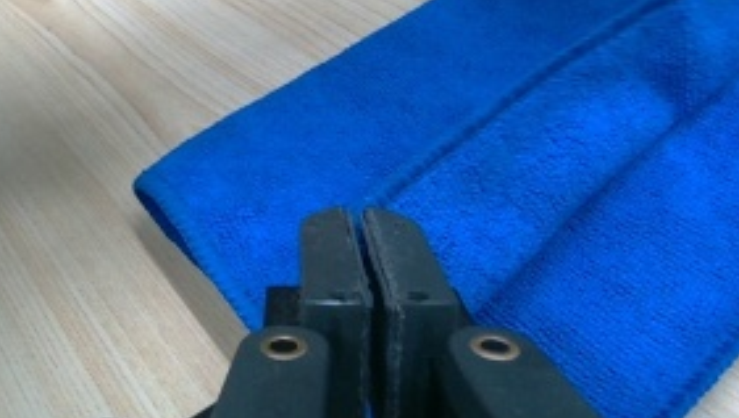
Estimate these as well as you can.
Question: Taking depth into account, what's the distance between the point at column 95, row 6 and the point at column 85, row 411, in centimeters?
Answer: 20.2 cm

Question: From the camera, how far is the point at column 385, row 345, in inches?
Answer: 3.1 in

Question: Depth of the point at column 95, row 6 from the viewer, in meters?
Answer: 0.264 m

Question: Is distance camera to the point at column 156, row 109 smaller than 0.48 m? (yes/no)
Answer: yes

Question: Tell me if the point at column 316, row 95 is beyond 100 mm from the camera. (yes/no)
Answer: yes

